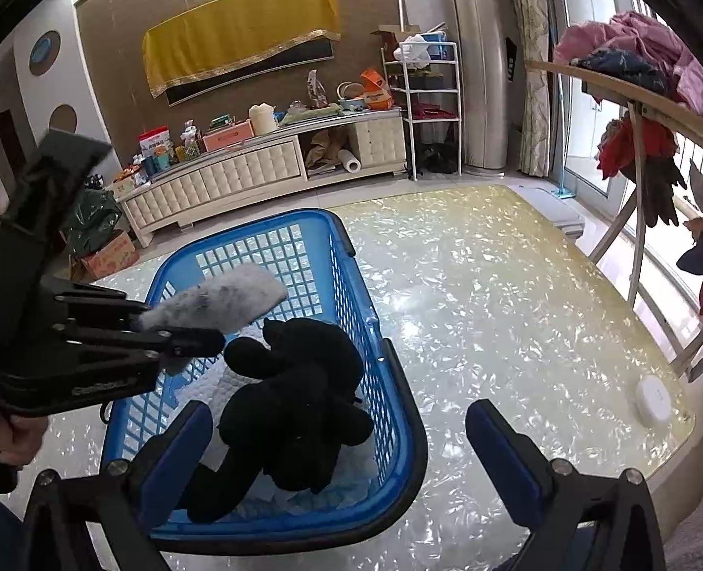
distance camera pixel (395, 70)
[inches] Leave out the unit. 55.2
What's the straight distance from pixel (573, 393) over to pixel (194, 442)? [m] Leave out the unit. 0.321
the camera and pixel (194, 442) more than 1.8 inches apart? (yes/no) Yes
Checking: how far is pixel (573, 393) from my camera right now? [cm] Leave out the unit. 23.1
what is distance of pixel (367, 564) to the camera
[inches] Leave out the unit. 6.1
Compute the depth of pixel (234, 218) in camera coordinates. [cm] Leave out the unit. 161.4
